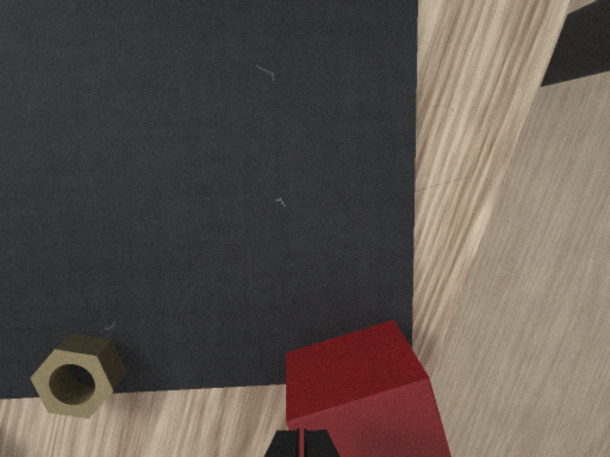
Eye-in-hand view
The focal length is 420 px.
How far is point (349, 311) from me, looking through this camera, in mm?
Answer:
168 mm.
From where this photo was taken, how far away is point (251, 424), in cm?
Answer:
17.8 cm.
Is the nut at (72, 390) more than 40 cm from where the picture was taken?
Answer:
No
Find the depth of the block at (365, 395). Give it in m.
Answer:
The camera is 0.127 m from the block at (365, 395).
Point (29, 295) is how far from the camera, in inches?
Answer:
It's roughly 6.3 in from the lens.
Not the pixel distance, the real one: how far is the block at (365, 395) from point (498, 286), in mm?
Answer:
That's roughly 799 mm.
